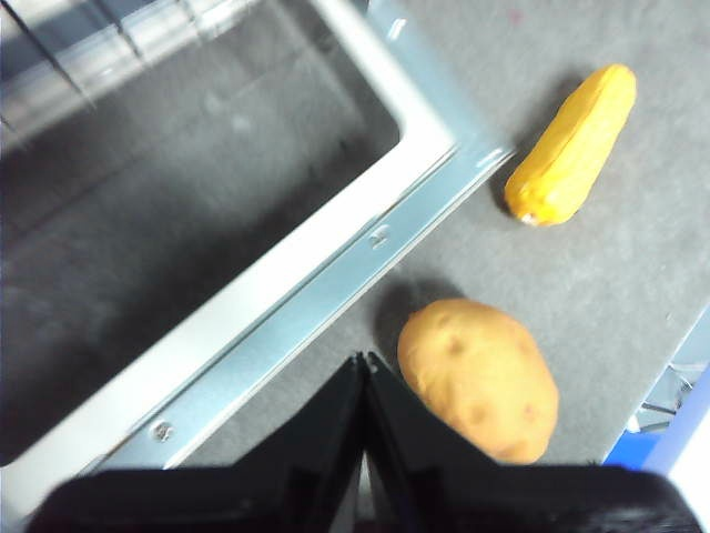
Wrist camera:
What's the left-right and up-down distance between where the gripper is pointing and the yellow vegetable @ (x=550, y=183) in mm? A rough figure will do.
106 mm to the right, then 14 mm up

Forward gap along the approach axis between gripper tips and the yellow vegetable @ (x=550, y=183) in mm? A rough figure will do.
183 mm

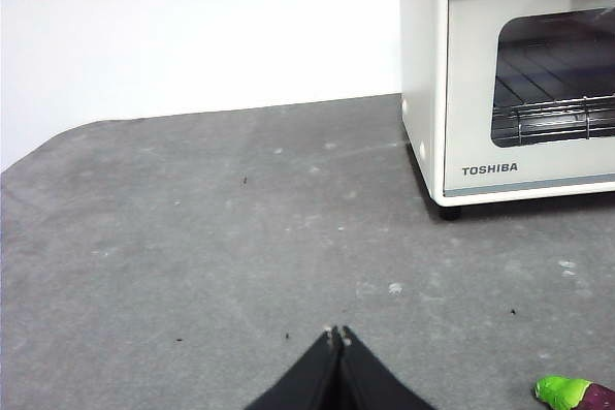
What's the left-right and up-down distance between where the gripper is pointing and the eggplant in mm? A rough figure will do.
112 mm to the right, then 72 mm down

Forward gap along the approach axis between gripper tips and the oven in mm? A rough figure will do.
243 mm

